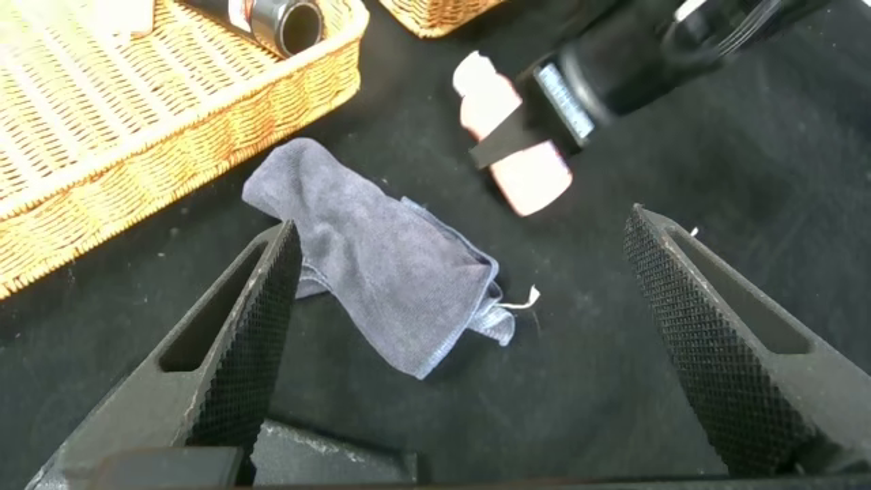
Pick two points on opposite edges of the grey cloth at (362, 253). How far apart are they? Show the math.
Physical span ≈ 15.9 cm
Endpoints: (254, 174), (464, 328)
Apparent span = sqrt((464 - 254)^2 + (328 - 174)^2) = 260 px
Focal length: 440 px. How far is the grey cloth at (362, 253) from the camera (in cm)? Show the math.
Distance = focal length * physical span / apparent span = 440 * 15.9 / 260 = 26.9 cm
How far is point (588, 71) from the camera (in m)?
0.228
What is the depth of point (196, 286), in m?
0.280
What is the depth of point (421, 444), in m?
0.264
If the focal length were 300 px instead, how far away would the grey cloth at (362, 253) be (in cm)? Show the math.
Distance = focal length * physical span / apparent span = 300 * 15.9 / 260 = 18.3 cm
